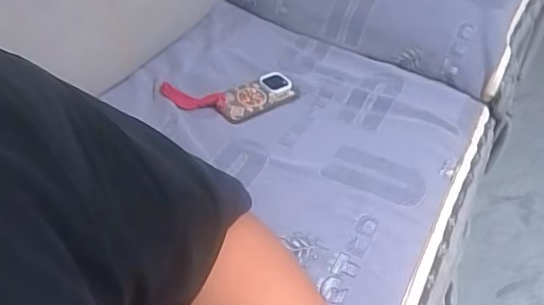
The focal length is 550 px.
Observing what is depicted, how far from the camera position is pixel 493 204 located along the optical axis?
1.403 m

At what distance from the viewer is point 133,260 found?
28.5 cm

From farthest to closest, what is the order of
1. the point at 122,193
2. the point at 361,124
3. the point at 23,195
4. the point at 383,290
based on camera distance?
the point at 361,124, the point at 383,290, the point at 122,193, the point at 23,195

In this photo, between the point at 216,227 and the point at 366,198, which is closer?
the point at 216,227

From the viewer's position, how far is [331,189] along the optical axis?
80.4 cm

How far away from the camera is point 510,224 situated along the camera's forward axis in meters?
1.367

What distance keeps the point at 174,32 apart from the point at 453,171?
20.81 inches

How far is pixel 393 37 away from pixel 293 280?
0.767 metres

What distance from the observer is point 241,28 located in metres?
1.130

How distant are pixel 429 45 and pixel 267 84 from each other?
316 millimetres

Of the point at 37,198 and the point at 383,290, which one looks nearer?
the point at 37,198

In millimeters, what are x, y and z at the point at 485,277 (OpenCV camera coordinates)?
(485, 286, 1233)

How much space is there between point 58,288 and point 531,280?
1.246m

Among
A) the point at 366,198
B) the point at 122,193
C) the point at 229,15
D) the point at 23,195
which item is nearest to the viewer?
the point at 23,195

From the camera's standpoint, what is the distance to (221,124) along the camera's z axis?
885 millimetres

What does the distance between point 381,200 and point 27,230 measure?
63.2cm

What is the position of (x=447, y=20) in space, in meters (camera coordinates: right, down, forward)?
(0.327, -0.247, 1.018)

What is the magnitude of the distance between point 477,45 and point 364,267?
52.3cm

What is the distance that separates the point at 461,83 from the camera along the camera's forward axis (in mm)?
1005

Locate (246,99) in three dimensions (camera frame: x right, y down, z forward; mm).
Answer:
(-42, -89, 924)

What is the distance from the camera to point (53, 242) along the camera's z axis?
23.3 cm

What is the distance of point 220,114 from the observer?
2.943 feet

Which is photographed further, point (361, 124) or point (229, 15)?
point (229, 15)
